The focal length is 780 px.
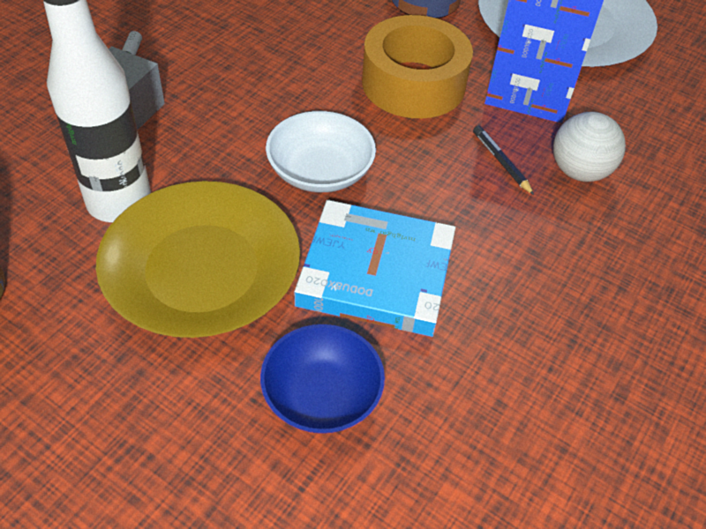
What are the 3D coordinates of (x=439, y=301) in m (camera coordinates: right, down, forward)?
(0.071, 0.030, 0.646)

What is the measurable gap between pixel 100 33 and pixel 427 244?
0.473m

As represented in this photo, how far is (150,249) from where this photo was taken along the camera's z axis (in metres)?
0.687

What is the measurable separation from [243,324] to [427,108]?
0.327 m

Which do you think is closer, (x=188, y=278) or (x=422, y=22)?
(x=188, y=278)

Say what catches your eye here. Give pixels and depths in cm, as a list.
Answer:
- bowl (322,378): 61.6 cm
- box (376,268): 66.4 cm

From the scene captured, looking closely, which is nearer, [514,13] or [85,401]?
[85,401]

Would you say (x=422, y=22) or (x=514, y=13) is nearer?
(x=514, y=13)

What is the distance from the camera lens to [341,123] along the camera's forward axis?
777mm

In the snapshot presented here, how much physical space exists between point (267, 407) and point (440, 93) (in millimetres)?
380

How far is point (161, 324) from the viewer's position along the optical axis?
2.046ft

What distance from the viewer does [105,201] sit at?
0.690 metres

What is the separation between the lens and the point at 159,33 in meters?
0.890

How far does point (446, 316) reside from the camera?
26.16 inches

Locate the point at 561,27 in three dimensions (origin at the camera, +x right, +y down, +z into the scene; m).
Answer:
(0.199, -0.226, 0.744)

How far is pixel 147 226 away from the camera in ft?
2.280

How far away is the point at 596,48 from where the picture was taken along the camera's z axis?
90.3 centimetres

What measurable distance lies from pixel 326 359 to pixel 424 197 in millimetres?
208
